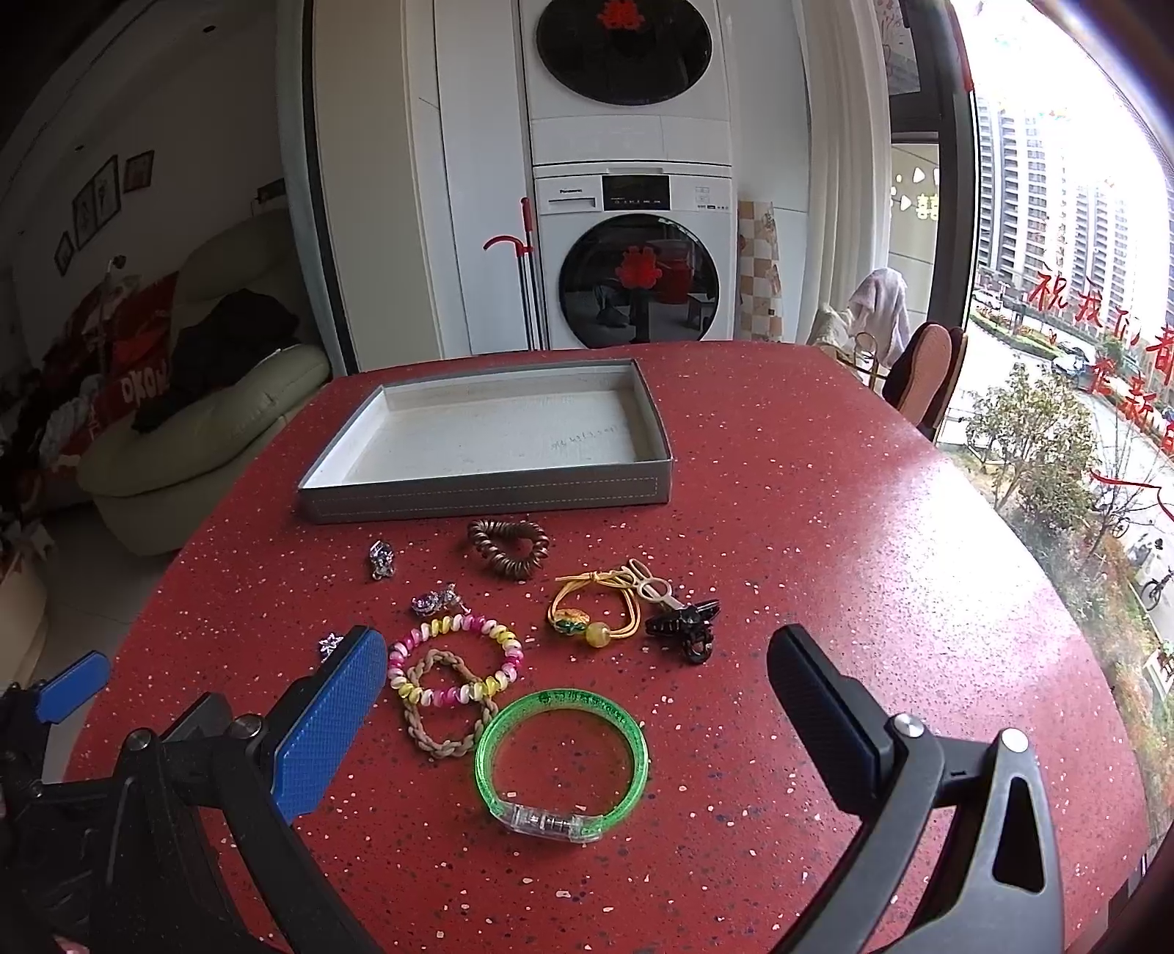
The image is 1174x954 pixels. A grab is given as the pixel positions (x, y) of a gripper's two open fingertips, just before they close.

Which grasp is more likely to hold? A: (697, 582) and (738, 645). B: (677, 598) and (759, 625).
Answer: A

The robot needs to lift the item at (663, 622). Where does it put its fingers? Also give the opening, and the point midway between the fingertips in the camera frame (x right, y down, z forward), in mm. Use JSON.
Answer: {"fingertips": [[627, 658], [750, 615]], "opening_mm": 73, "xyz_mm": [61, 71, 224]}

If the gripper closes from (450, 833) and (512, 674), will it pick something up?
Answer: No

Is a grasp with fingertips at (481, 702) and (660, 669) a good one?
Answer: No

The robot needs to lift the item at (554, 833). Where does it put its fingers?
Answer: [[464, 789], [657, 736]]

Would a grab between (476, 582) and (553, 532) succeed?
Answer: Yes

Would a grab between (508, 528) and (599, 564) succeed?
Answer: No

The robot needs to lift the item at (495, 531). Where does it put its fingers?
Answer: [[449, 557], [572, 550]]

